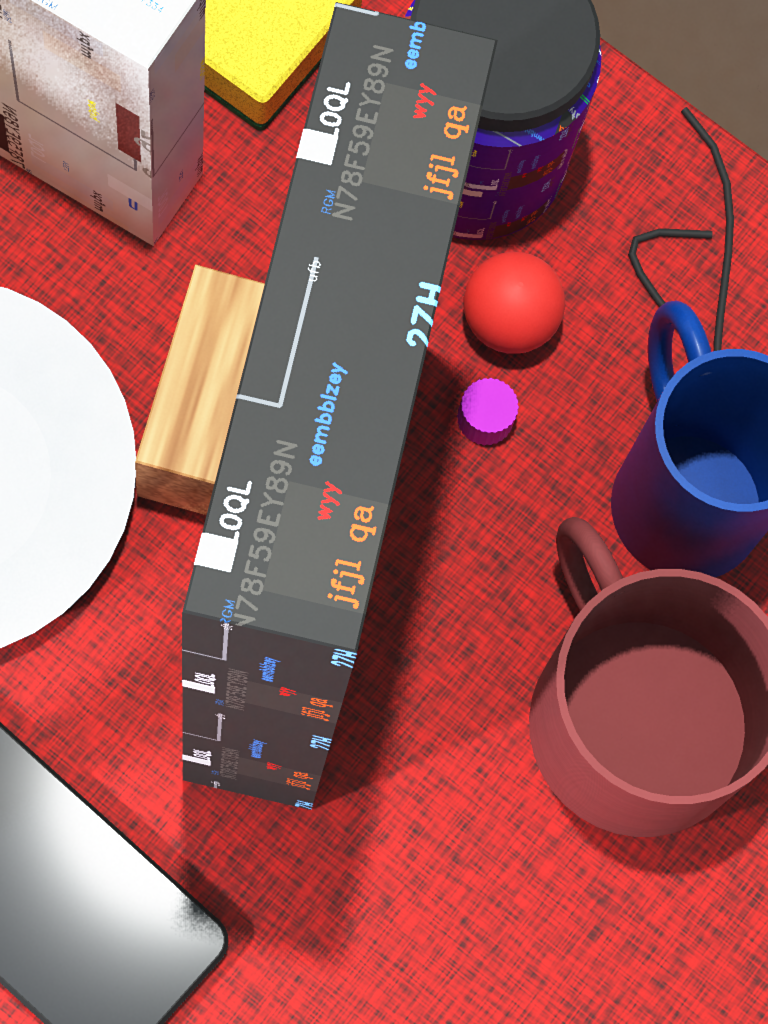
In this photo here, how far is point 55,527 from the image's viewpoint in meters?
1.064

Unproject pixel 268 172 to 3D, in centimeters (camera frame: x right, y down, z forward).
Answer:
(-5.0, -14.7, 112.2)

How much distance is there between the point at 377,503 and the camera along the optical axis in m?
0.784

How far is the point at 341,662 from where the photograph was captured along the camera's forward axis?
31.00 inches

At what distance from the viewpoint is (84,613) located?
106.3cm

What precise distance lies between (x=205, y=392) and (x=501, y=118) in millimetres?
161

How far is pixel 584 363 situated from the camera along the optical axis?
1.109 metres

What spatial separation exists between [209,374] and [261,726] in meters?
0.190

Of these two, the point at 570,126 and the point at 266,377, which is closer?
the point at 266,377

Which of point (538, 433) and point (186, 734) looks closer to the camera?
point (186, 734)

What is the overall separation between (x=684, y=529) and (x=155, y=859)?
0.249 metres

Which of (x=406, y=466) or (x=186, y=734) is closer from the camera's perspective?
(x=186, y=734)

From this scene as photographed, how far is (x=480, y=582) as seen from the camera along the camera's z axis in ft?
3.541

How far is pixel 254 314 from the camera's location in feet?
3.450

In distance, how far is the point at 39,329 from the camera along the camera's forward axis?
42.42 inches

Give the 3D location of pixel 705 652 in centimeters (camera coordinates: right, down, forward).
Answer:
(13.3, 5.8, 107.4)

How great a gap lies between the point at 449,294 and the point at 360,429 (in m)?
0.332
